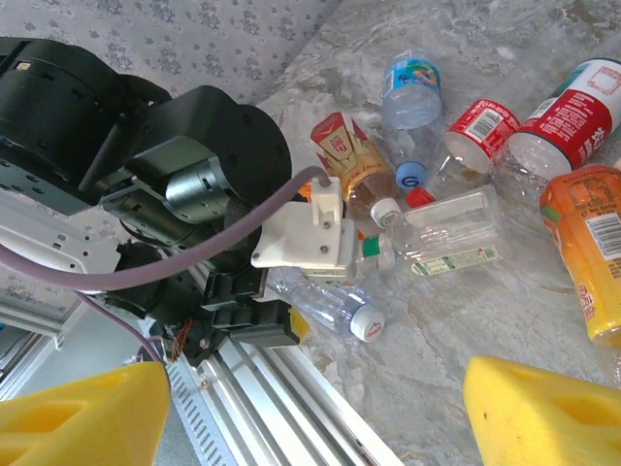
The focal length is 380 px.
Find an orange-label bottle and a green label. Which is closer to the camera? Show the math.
Orange-label bottle: pixel (580, 201), depth ~ 28.0 cm
Green label: pixel (428, 267), depth ~ 36.2 cm
Compare the depths: 28.0 < 36.2
Answer: orange-label bottle
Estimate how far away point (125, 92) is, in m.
0.219
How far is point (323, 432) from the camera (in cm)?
36.6
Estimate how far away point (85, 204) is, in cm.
20.8
